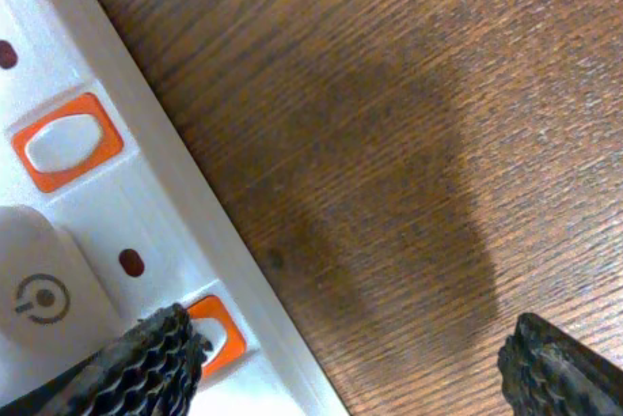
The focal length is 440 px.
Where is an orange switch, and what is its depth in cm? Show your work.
Position in the image: (69, 142)
Endpoints: (26, 167), (109, 118)
Apparent size = √((109 − 26)² + (167 − 118)²) = 96 px
Actual size ≈ 2.2 cm
Distance = focal length × actual size ÷ apparent size = 440 × 2.2 ÷ 96 = 10.1 cm
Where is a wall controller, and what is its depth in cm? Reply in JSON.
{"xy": [82, 237], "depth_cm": 9.7}
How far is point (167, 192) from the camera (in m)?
0.099
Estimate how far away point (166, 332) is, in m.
0.082
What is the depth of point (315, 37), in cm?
10.8
